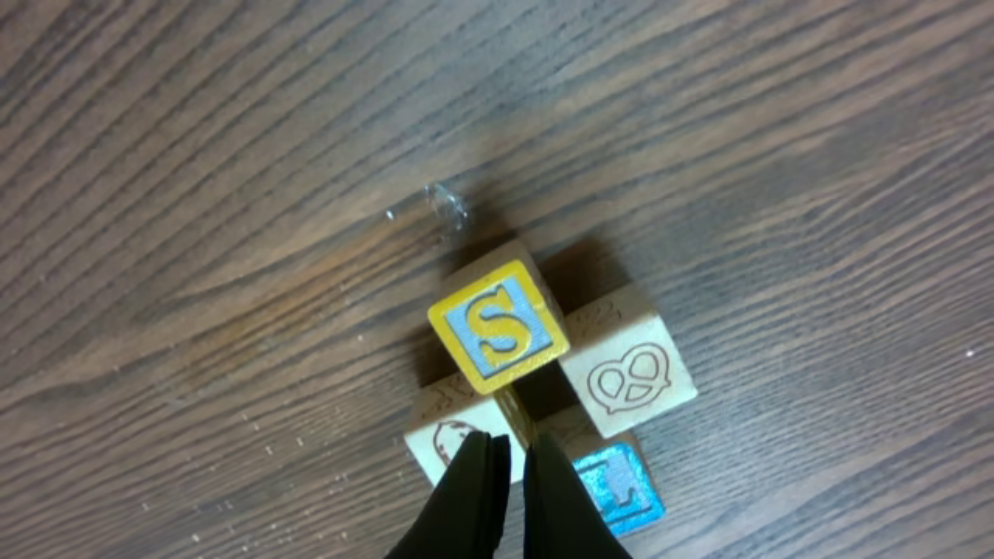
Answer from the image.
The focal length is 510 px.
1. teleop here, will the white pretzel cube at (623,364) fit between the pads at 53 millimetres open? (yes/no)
yes
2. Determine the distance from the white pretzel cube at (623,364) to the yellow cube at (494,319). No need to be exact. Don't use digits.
thirty-seven millimetres
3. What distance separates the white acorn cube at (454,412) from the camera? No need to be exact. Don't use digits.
one hundred forty-six millimetres
